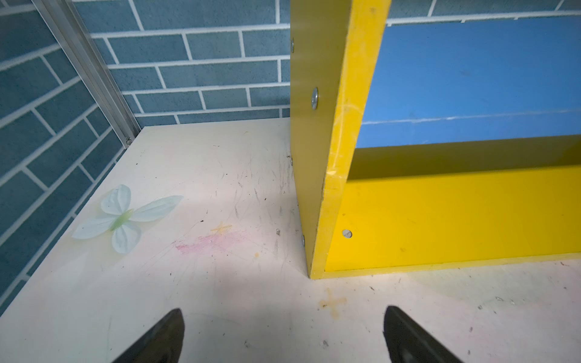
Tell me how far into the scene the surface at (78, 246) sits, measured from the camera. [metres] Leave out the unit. 0.228
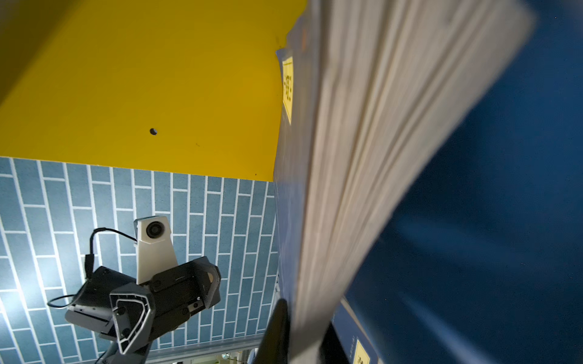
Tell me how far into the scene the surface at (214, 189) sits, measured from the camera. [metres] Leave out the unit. 0.560
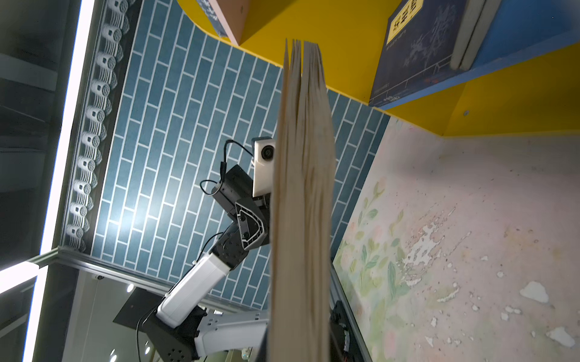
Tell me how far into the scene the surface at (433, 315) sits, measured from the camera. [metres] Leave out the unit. 0.294
